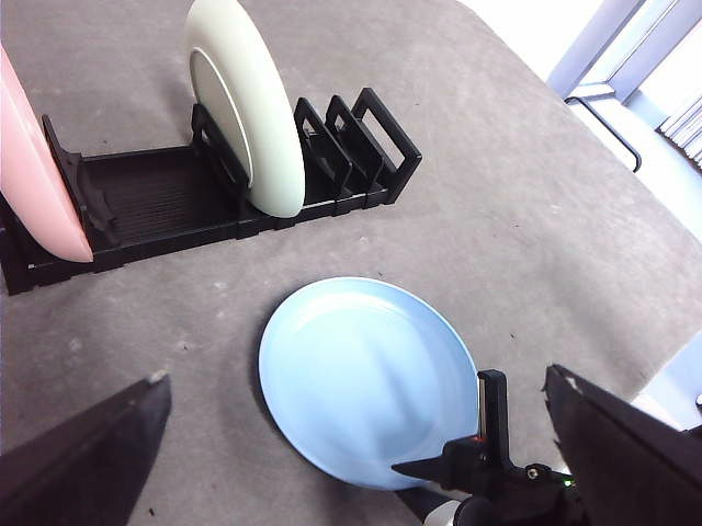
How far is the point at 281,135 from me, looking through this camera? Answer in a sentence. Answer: It's 14.7 in away.
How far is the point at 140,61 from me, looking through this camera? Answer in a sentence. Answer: It's 23.3 in away.
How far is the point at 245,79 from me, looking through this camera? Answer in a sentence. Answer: It's 14.2 in away.
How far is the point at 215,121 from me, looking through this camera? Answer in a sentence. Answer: It's 18.0 in away.
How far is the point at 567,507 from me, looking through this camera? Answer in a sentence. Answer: It's 11.7 in away.
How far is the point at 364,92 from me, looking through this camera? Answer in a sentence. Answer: It's 23.5 in away.
